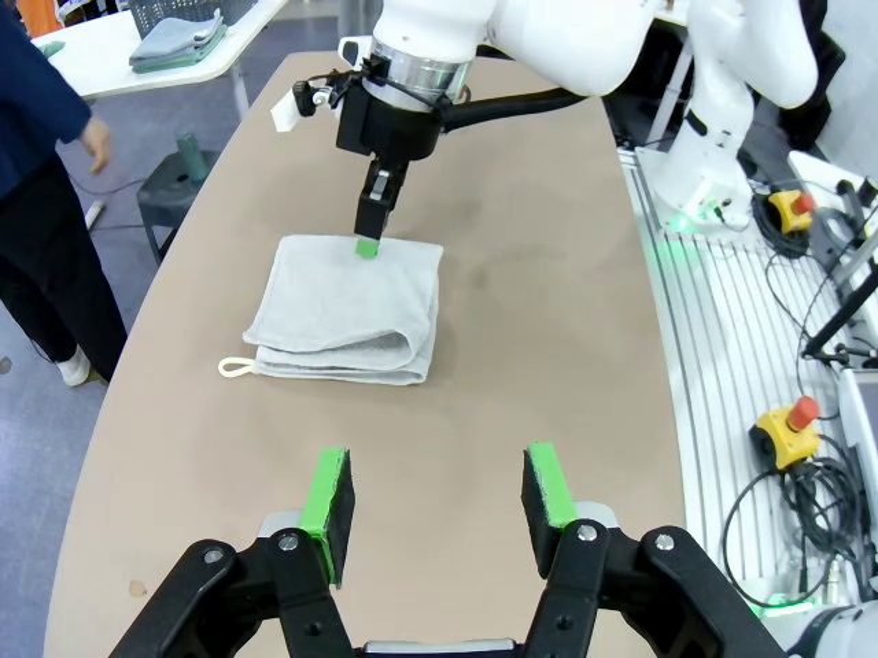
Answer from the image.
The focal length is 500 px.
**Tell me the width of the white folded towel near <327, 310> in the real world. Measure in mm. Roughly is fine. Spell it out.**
one hundred ninety-one millimetres

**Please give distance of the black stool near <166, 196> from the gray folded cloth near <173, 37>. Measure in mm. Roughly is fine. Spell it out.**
five hundred forty-four millimetres

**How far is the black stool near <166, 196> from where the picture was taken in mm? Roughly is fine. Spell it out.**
one thousand two hundred seventy millimetres

